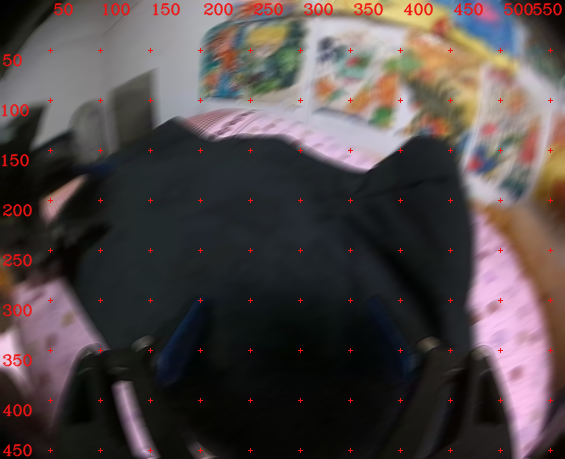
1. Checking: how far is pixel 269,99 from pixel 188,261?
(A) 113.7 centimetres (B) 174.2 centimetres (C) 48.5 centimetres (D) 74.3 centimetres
(D)
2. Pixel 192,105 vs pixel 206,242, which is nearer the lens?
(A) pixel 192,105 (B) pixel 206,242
(B)
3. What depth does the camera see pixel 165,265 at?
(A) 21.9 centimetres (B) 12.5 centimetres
(B)
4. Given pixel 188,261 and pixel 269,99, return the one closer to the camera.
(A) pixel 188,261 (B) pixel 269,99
(A)
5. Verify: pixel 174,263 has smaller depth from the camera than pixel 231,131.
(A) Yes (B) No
(A)
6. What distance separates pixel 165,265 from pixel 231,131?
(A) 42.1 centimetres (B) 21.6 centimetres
(A)
